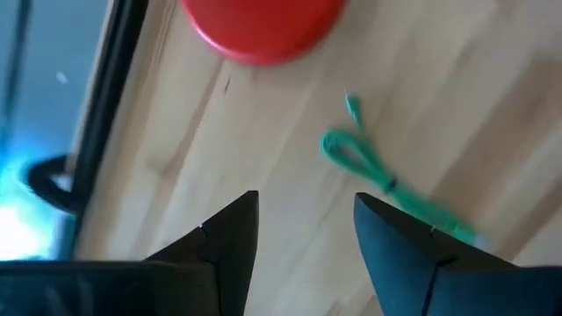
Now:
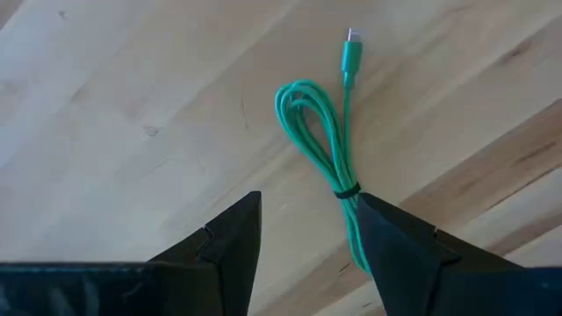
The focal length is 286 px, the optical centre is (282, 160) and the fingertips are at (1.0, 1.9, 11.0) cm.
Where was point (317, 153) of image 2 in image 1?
[358, 168]
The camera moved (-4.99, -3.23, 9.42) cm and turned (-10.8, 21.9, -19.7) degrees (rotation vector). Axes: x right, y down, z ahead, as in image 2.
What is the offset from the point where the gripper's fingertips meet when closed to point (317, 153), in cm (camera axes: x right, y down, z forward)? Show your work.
Match in image 1: (358, 168)
Lens distortion: small
Without the rotation = (358, 168) rotated by (10.8, -21.9, 19.7) degrees = (251, 121)
Disparity in x = 251 - 317 = -66 px
Pixels from centre = 251 - 282 = -31 px
Depth = (focal length * move right - pixels from centre * move ahead) / disparity = (286 * (-4.99) - (-31) * 9.42) / (-66) = (-1427.14 - (-292.02)) / (-66) = -1135.12 / (-66) = 17.2 cm
Right of the camera = (x - centre x) * depth / focal length = (317 - 282) * 17.2 / 286 = 2.1 cm
Down from the camera = (y - centre y) * depth / focal length = (153 - 160) * 17.2 / 286 = -0.4 cm
From the fingertips = (right, down, depth) - fingertips = (2.1, -0.4, 17.2) - (1.0, 1.9, 11.0) = (1.1, -2.3, 6.2) cm
If I closed now, would that point be between the fingertips? no
